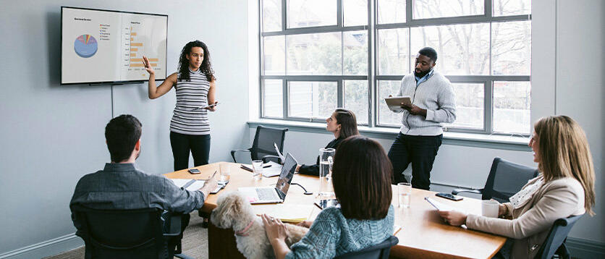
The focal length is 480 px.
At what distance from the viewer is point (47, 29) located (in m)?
3.65

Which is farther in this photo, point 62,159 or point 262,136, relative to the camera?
point 262,136

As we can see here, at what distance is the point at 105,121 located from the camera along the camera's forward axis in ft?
13.5

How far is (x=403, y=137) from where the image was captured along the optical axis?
4.17 metres

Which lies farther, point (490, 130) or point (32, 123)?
point (490, 130)

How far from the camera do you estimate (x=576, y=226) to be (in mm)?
3604

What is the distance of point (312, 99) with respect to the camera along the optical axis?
543cm

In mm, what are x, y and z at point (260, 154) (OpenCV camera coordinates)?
(-387, 232, 4465)

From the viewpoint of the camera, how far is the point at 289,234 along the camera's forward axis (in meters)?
1.88

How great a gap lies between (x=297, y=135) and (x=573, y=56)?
2751 millimetres

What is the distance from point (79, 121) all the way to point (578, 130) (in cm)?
353

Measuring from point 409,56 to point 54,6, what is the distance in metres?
3.09

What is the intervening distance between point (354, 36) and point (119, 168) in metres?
3.41

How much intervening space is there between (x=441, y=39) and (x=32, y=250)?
384 cm

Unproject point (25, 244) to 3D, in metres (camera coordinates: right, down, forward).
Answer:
(-2.08, 0.86, 3.61)

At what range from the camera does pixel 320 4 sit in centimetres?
527

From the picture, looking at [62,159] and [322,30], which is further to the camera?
[322,30]

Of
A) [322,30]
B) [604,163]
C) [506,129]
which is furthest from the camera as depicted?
[322,30]

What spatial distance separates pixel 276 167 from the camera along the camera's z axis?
10.9 feet

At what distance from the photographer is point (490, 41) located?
165 inches

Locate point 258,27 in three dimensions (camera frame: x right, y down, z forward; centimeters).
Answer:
(-52, -122, 575)

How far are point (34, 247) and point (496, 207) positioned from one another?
3.32m

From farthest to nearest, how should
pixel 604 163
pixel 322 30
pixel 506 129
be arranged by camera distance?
pixel 322 30, pixel 506 129, pixel 604 163
